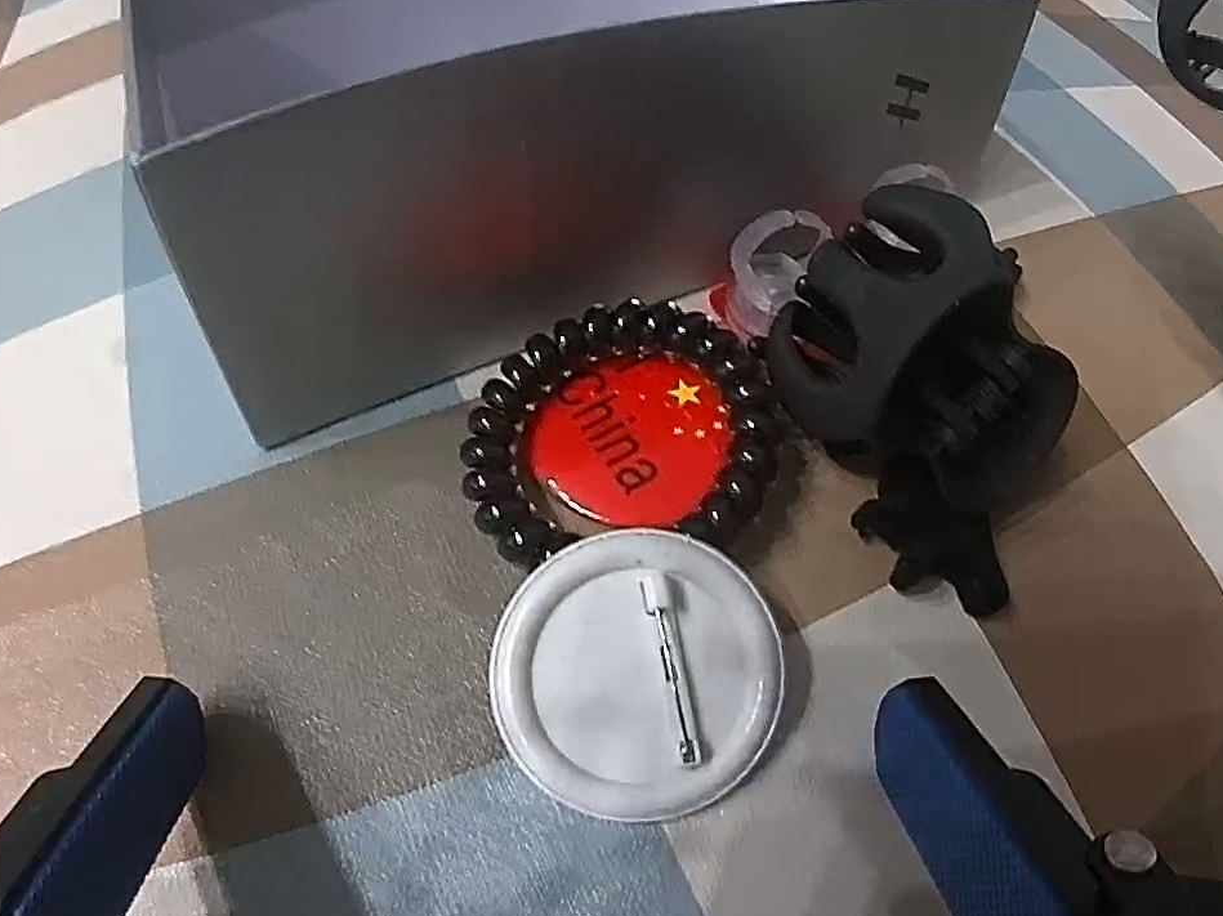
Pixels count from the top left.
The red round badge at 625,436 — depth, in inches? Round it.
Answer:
5 in
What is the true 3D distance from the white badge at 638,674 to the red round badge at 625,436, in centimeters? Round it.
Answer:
4 cm
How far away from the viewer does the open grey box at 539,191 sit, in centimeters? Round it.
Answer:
12 cm
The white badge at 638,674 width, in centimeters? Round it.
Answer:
4 cm
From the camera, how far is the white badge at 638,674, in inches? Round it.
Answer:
4 in
